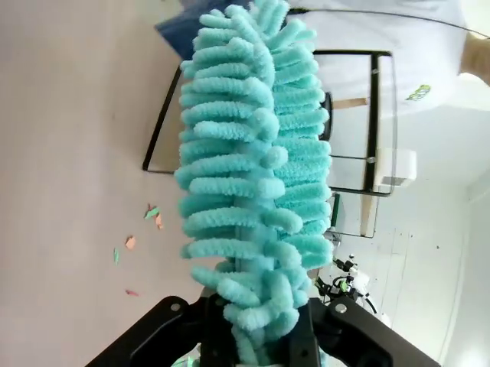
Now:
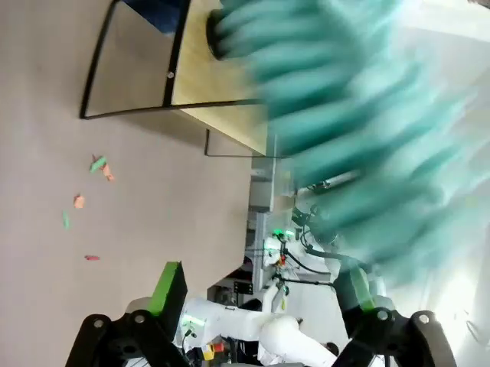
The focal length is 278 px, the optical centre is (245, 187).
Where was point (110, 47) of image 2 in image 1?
[174, 111]
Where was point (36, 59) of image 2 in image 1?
[112, 111]
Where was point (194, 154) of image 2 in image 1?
hidden
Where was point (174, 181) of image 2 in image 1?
hidden
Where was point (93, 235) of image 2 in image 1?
[136, 274]
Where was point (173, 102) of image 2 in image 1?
hidden
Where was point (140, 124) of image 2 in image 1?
hidden
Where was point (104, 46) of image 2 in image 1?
[169, 109]
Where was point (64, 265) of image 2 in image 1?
[107, 294]
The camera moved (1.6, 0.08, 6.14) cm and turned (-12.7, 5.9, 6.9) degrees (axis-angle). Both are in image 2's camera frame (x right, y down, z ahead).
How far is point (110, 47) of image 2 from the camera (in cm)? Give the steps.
Match in image 1: (174, 111)
Lens distortion: too large to triangulate
Estimated depth ≈ 36.2 cm
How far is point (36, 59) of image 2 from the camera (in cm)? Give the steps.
Match in image 1: (112, 111)
Lens distortion: too large to triangulate
Estimated depth ≈ 24.5 cm
